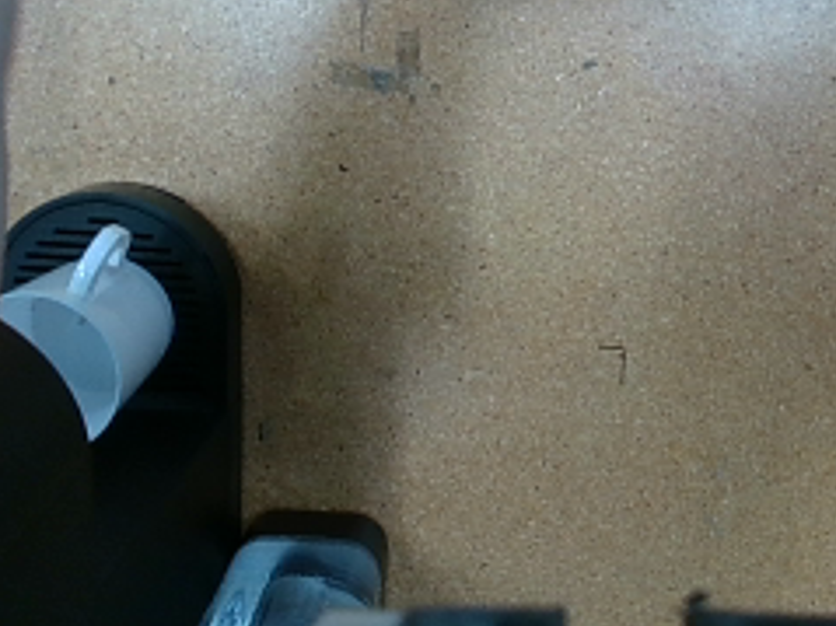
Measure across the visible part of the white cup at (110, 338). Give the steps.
Real span ≈ 6.4 cm
Opposite edges: (59, 269), (143, 382)
Apparent span = √((143 - 59)² + (382 - 269)²) = 141 px
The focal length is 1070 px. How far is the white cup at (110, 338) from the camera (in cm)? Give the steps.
Distance from the camera = focal length × real span / apparent span = 1070 × 6.4 / 141 = 48.6 cm
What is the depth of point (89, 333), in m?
0.47
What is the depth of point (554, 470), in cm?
57.3
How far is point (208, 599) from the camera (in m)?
0.53
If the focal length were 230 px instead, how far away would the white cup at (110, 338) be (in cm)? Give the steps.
Distance from the camera = focal length × real span / apparent span = 230 × 6.4 / 141 = 10.4 cm
